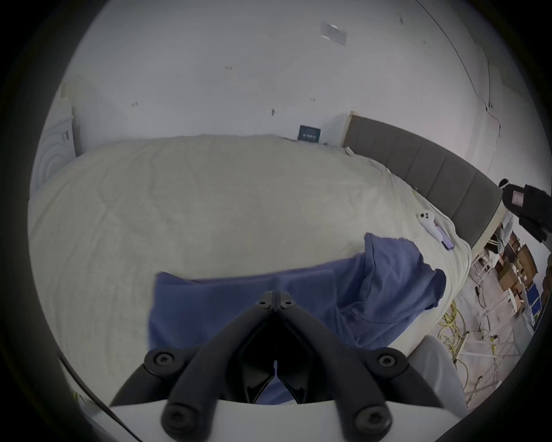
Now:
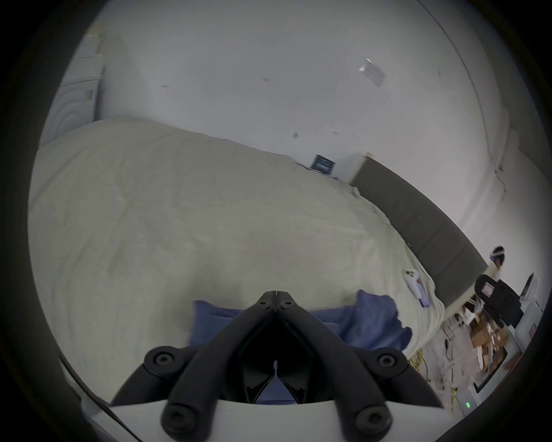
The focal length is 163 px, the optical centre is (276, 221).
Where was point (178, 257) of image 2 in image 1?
[154, 237]
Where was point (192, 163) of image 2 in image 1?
[169, 159]
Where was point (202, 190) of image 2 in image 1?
[179, 177]
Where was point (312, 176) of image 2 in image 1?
[300, 146]
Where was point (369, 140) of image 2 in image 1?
[348, 99]
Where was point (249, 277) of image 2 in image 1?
[230, 241]
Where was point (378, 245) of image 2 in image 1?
[383, 193]
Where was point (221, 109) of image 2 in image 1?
[192, 108]
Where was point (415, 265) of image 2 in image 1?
[428, 207]
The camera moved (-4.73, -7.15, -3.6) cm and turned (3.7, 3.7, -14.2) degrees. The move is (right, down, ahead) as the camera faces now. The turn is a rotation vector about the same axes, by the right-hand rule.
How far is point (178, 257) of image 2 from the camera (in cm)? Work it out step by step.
In image 1: (154, 237)
Lens distortion: too large to triangulate
Depth ≈ 23.5 cm
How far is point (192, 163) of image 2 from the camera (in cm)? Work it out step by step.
In image 1: (169, 159)
Lens distortion: too large to triangulate
Depth ≈ 47.4 cm
